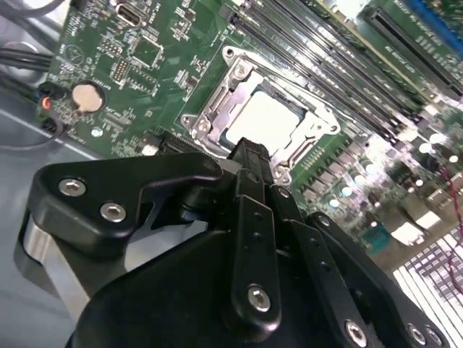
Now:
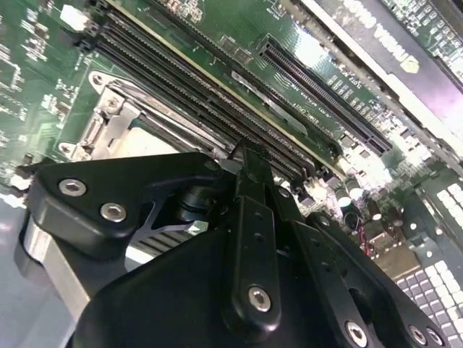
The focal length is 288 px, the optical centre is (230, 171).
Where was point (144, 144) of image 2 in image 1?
[262, 108]
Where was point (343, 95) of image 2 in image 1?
[427, 50]
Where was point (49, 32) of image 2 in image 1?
[196, 16]
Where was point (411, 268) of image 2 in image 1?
out of view
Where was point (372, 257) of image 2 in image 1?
[449, 200]
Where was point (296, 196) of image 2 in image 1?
[387, 143]
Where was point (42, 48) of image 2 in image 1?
[187, 29]
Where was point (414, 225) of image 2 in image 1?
out of view
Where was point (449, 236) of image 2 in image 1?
out of view
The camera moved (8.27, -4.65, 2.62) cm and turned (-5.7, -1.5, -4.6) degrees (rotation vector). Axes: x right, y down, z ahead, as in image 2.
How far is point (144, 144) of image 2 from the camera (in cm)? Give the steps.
In image 1: (262, 108)
Lens distortion: small
Corrected for the turn = (262, 108) rotated by (5.7, 1.5, 4.6) degrees = (277, 80)
Disparity in x = 277 - 144 = 133 px
Pixels from centre = 277 - 230 = 47 px
Depth = (focal length * move right - pixels from centre * move ahead) / disparity = (288 * 8.27 - 47 * 2.62) / 133 = (2381.76 - 123.14) / 133 = 2258.62 / 133 = 17.0 cm
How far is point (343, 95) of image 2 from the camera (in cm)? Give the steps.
In image 1: (427, 50)
Lens distortion: small
Corrected for the turn = (427, 50) rotated by (5.7, 1.5, 4.6) degrees = (459, 30)
Disparity in x = 459 - 343 = 116 px
Pixels from centre = 459 - 230 = 229 px
Depth = (focal length * move right - pixels from centre * move ahead) / disparity = (288 * 8.27 - 229 * 2.62) / 116 = (2381.76 - 599.98) / 116 = 1781.78 / 116 = 15.4 cm
